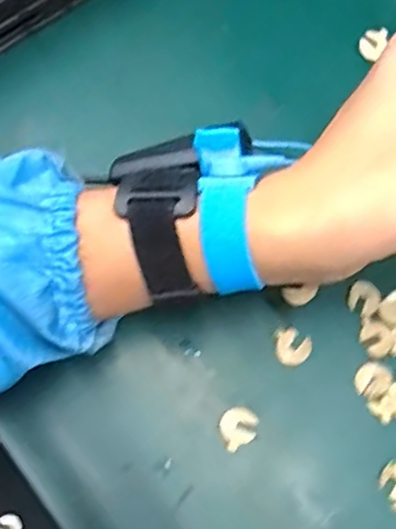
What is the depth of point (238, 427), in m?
0.320
